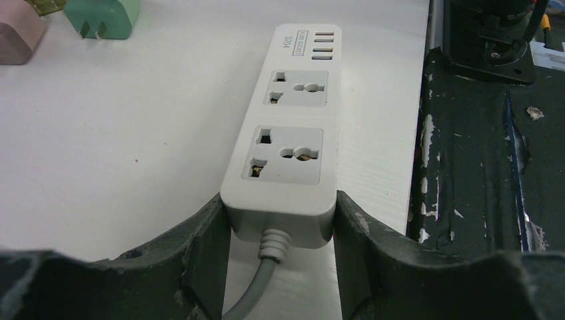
If you cropped inward from the right edge of this photo, which would be cut off first, the white power strip near (279,186) or the green plug near (102,19)?
The white power strip.
If the picture loses rows of pixels from its bottom, does the green plug near (102,19) outlast the white power strip near (279,186)?
Yes.
If this photo were rotated 90 degrees counterclockwise, would the green plug near (102,19) end up nearer the top or bottom?
Bottom.
